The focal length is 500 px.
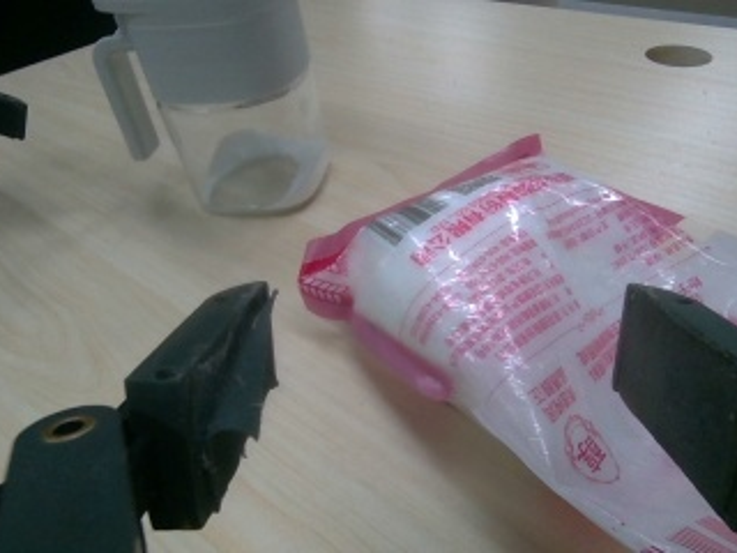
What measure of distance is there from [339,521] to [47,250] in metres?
0.239

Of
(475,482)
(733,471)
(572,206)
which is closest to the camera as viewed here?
(733,471)

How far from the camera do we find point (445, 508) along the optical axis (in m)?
0.160

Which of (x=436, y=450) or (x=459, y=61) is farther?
(x=459, y=61)

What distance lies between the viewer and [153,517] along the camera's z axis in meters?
0.069

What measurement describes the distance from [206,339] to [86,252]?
25.3 centimetres

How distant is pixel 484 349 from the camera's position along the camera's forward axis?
150 mm

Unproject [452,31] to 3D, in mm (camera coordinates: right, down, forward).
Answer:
(83, -241, 487)

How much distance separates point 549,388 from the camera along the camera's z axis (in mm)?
142

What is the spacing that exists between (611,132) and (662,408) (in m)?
0.280

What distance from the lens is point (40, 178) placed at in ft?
1.183

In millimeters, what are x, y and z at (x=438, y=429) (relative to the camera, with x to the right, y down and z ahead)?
(26, 56, 180)

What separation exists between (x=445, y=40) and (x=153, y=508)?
48.8cm

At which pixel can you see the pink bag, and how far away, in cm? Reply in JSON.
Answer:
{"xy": [533, 302], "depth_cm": 15.7}

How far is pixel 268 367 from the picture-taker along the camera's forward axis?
0.312 feet

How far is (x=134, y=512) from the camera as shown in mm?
50

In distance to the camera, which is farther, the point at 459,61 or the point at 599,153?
the point at 459,61

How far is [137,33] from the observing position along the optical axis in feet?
0.801
